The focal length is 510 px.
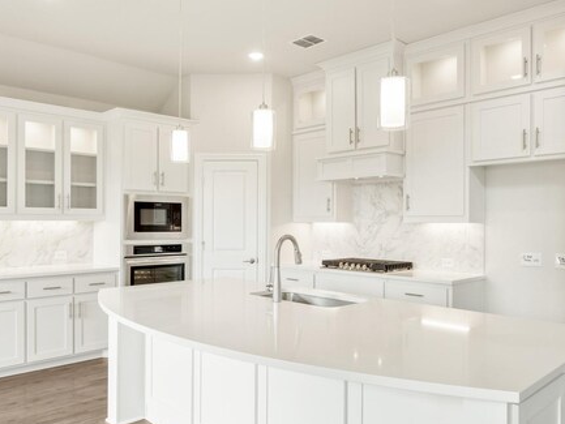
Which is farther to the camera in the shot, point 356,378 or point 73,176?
point 73,176

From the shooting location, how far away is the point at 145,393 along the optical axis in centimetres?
326

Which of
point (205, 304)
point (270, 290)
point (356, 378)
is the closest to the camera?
point (356, 378)

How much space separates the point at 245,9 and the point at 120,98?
2163mm

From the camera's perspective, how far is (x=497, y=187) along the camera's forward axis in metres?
4.22

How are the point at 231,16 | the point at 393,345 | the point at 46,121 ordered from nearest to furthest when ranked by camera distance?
the point at 393,345 → the point at 231,16 → the point at 46,121

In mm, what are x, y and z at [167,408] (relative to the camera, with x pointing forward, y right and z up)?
(3061, -697, -1194)

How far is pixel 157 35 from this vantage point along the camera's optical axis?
422 cm

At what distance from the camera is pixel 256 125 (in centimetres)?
268

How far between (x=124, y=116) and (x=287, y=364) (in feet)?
12.5

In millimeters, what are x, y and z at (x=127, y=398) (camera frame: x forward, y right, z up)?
(3202, -988, -1186)

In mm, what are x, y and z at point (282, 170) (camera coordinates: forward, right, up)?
(5434, -3, 443)

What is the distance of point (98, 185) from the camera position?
4895 mm

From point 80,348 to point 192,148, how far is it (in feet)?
7.27

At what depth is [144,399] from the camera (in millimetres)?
3276

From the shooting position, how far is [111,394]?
320 centimetres

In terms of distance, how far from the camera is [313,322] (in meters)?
2.23

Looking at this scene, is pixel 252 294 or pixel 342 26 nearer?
pixel 252 294

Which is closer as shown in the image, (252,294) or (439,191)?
(252,294)

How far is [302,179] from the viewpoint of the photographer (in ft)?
17.8

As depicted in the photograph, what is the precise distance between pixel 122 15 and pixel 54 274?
221 cm

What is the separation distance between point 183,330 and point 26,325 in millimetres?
2792

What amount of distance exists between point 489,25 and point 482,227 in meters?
1.59
